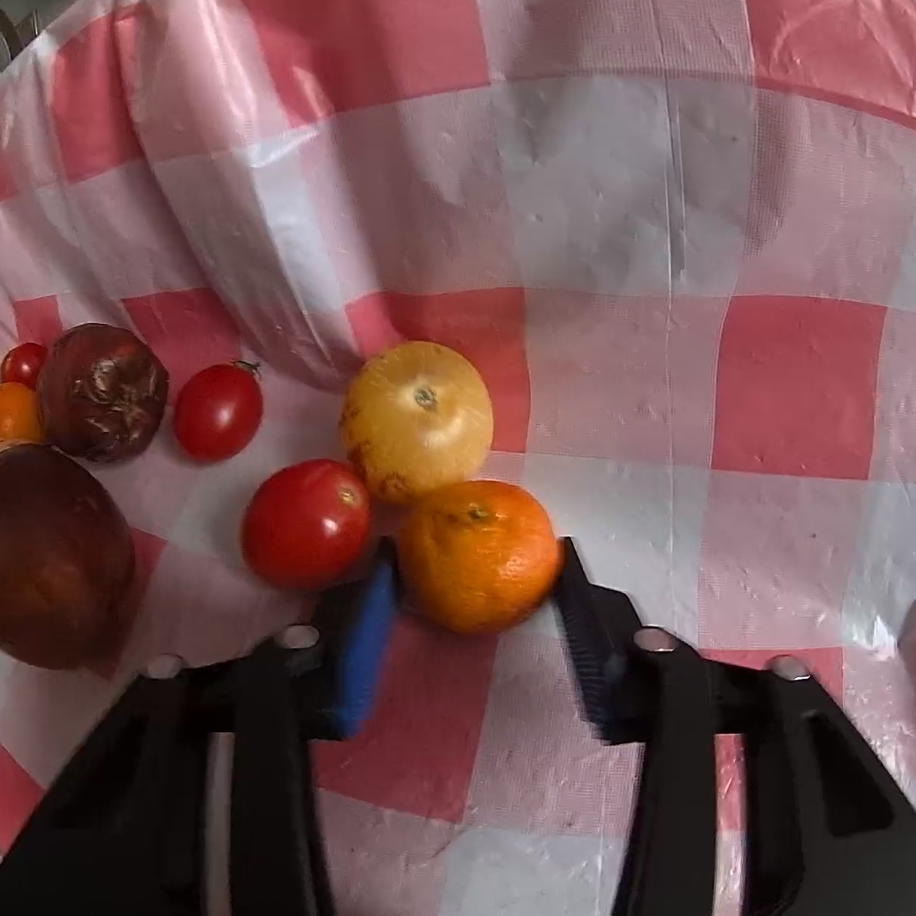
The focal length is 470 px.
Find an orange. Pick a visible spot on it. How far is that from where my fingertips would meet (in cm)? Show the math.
Where the fingertips would meet: pixel (478, 564), depth ~ 12.9 cm
Orange: pixel (477, 547), depth ~ 9.9 cm
Forward = object depth - fingertip depth = 9.9 - 12.9 = -3.0 cm
Right of the fingertips ~ 0.0 cm
Down from the fingertips ~ -1.3 cm
Straight-line distance = sqrt(forward**2 + right**2 + down**2) = sqrt((-3.0)**2 + 0.0**2 + (-1.3)**2) = 3.3 cm
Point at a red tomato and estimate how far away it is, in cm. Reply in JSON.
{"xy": [306, 526], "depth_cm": 10.5}
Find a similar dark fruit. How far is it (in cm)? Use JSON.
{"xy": [101, 387], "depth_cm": 12.3}
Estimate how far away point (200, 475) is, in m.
0.15
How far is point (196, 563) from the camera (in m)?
0.13
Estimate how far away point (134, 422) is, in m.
0.14
